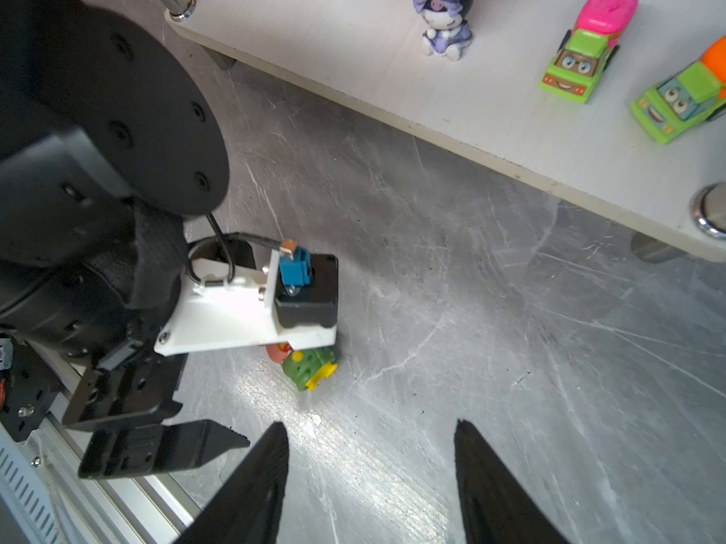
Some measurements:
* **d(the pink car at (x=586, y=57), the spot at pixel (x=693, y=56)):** 0.072 m.
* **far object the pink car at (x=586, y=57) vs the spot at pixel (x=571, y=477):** The spot at pixel (x=571, y=477).
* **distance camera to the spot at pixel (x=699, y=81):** 0.143 m.
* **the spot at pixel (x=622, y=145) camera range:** 0.175 m.
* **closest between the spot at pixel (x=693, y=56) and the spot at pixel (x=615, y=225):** The spot at pixel (x=693, y=56).
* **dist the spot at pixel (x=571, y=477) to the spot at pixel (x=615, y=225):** 0.174 m.
